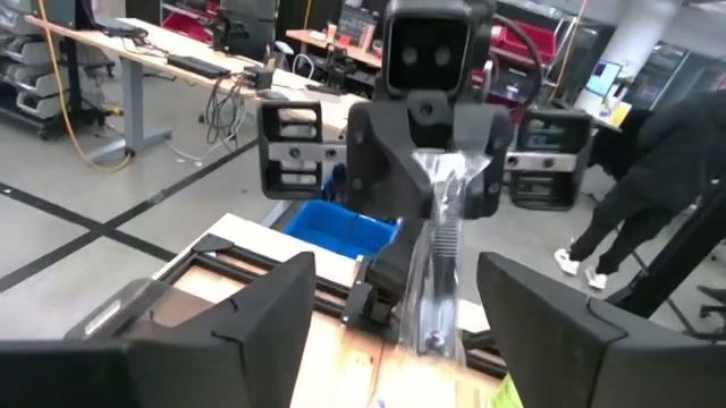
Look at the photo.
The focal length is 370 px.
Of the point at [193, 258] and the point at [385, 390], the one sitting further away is the point at [193, 258].
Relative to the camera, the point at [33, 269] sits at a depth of 1.55 m.
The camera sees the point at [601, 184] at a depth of 4.43 m.
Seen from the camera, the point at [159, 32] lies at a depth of 2.32 m.
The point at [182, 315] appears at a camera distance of 0.59 m.
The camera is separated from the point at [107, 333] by 0.51 m.
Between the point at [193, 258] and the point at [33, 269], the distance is 1.39 m.
